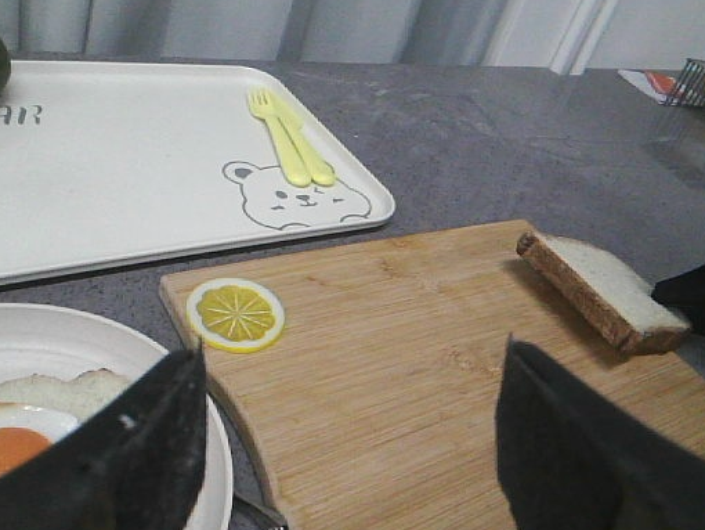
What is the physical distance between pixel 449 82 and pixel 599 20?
289mm

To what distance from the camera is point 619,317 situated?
46.9cm

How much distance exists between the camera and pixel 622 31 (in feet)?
3.424

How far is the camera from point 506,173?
2.284 feet

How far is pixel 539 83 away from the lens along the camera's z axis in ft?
3.124

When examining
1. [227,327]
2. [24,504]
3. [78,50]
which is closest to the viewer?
[24,504]

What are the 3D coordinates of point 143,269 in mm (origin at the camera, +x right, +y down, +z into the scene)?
(-133, 2, 432)

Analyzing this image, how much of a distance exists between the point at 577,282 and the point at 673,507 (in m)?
0.436

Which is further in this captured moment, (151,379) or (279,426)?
(279,426)

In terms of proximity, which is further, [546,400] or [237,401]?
[237,401]

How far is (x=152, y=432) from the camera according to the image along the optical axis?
87 millimetres

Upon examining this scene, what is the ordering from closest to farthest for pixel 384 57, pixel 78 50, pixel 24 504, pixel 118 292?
1. pixel 24 504
2. pixel 118 292
3. pixel 78 50
4. pixel 384 57

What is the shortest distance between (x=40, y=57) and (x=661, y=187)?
662 millimetres

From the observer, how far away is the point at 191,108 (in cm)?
60.6

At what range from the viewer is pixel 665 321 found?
1.605 ft

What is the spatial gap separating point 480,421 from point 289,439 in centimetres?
11.3

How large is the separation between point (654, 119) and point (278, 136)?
61.8cm

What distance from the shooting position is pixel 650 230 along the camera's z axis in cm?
68.3

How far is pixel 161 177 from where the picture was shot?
50.9 centimetres

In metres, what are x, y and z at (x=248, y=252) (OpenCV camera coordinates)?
(-0.073, -0.009, 0.472)

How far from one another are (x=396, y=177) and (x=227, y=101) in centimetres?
17.6

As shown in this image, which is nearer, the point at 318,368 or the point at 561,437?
the point at 561,437

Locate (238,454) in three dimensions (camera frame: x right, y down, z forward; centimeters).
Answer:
(-5.7, 9.5, 34.7)
